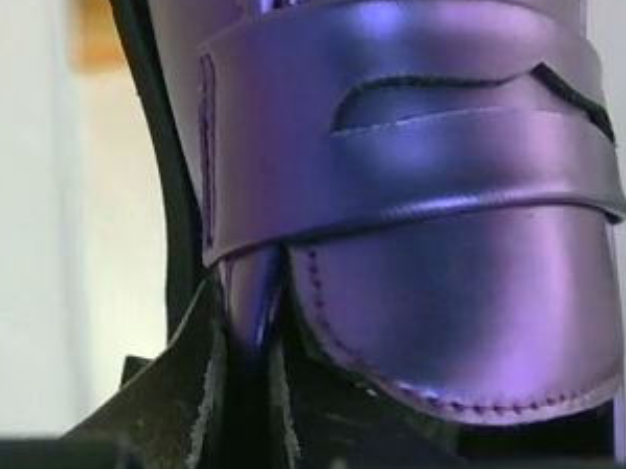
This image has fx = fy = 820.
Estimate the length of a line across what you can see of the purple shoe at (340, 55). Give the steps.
Real size: about 7.3 cm
Edge pixels: (132, 67), (586, 42)
Apparent size = sqrt((586 - 132)^2 + (67 - 42)^2) = 455 px
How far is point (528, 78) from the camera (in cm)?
11.2
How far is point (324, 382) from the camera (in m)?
0.095
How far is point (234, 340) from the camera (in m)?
0.110
